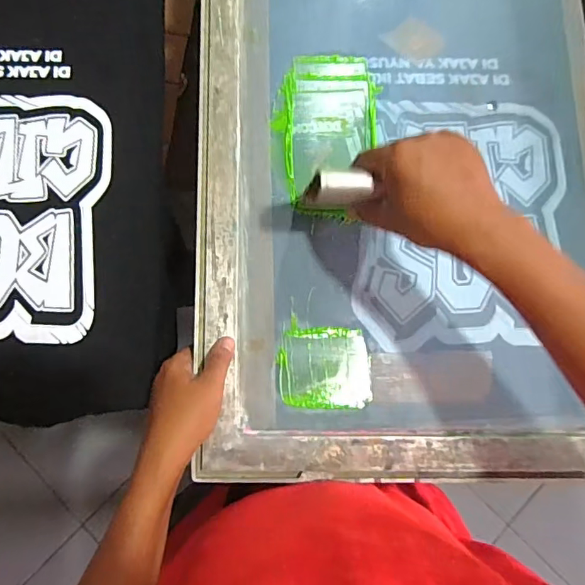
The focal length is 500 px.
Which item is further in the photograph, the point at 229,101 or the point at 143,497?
the point at 229,101

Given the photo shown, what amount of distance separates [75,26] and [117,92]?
0.290ft

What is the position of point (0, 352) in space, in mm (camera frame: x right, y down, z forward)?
(-290, 58, 459)

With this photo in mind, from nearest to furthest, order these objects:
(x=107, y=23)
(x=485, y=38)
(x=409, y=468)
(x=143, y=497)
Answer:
1. (x=143, y=497)
2. (x=409, y=468)
3. (x=107, y=23)
4. (x=485, y=38)

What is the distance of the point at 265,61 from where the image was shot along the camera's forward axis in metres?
0.54

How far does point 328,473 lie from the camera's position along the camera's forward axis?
1.501 feet

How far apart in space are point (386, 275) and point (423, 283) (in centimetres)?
3.8

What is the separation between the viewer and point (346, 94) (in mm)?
546

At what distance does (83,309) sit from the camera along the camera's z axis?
18.63 inches

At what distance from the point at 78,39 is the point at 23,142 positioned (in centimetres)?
13.0

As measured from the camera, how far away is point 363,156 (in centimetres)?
40.7

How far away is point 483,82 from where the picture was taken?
568 millimetres

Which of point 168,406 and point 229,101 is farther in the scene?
point 229,101

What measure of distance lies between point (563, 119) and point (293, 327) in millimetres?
374

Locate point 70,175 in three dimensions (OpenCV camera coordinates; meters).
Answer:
(-0.235, -0.123, 0.492)

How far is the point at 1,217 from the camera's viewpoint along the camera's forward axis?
0.48 metres

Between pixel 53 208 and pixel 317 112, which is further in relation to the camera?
pixel 317 112

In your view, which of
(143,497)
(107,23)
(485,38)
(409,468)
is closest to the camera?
(143,497)

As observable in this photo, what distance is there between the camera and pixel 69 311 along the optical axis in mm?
471

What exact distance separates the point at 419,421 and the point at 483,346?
9.9cm

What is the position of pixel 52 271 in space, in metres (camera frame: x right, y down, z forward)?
(-0.245, -0.022, 0.475)

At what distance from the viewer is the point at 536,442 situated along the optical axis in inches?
19.12

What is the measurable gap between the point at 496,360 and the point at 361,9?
42.0cm
